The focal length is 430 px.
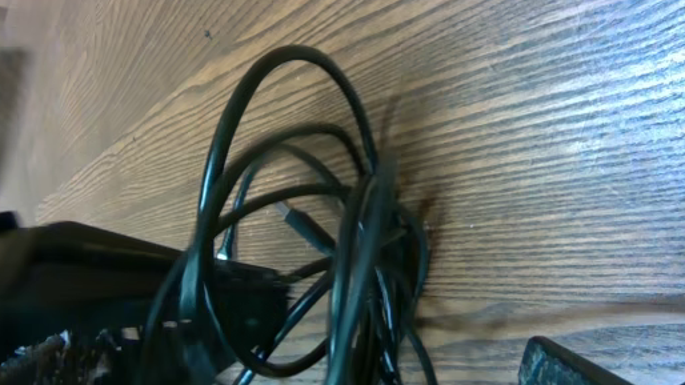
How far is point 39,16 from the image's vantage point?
615 mm

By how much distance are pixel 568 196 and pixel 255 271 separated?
109 millimetres

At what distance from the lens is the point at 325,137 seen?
0.734 feet

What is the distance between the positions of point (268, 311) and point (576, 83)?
125 mm

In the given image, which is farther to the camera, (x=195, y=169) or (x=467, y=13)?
(x=195, y=169)

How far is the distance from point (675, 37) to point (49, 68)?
71.3cm

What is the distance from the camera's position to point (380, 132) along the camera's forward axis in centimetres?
19.9

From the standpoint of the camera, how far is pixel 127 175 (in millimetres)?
422

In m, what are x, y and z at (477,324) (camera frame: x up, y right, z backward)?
(-0.053, 0.054, -0.176)

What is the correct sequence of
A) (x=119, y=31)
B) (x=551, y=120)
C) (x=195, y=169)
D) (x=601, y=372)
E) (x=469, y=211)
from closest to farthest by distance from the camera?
1. (x=601, y=372)
2. (x=551, y=120)
3. (x=469, y=211)
4. (x=195, y=169)
5. (x=119, y=31)

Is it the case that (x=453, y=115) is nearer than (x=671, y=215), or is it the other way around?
(x=671, y=215)

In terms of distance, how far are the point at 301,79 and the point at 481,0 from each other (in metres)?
0.101

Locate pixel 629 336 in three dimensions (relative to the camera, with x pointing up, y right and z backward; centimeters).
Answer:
(-4.5, 9.0, -14.1)

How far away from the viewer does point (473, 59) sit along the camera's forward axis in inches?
6.54

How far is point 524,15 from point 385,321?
12.5 cm

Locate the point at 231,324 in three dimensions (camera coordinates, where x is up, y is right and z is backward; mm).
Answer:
(-43, -36, -137)

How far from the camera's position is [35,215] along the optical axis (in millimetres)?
795

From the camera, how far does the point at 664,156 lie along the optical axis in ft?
0.429

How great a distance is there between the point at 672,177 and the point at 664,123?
0.016 meters

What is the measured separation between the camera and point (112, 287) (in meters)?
0.117

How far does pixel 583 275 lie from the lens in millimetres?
148

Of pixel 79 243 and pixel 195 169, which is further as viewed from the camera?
pixel 195 169

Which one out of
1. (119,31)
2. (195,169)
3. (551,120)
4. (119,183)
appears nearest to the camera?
(551,120)
